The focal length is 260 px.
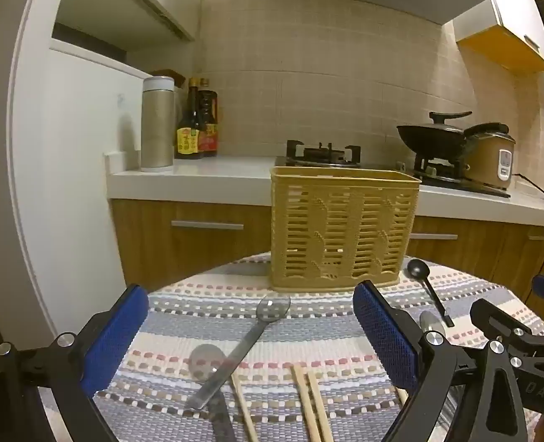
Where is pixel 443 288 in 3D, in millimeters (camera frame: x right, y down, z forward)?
(261, 102, 317)

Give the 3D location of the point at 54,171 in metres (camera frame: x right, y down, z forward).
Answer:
(-0.322, -0.073, 0.275)

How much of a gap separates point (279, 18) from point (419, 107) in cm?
71.1

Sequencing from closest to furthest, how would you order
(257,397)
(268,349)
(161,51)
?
(257,397) < (268,349) < (161,51)

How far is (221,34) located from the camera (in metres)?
0.832

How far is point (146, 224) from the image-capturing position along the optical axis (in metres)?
0.475

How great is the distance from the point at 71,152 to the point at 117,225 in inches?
8.21

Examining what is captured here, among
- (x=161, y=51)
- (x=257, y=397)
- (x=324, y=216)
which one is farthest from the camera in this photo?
(x=161, y=51)

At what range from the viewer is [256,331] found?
257 millimetres

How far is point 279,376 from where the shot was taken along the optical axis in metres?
0.203

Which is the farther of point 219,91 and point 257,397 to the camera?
point 219,91

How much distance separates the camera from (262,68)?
0.889 meters

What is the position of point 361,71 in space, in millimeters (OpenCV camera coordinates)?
(384, -611, 888)

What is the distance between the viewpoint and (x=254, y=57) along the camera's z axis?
2.864 ft

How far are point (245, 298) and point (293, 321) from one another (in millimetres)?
72

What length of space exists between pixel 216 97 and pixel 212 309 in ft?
2.564

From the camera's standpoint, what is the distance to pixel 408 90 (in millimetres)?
906

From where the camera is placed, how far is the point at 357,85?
0.908 m

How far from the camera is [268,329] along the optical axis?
263mm

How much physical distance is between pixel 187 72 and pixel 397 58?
0.904 metres

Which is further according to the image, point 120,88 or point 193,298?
point 120,88

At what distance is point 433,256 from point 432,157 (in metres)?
0.406
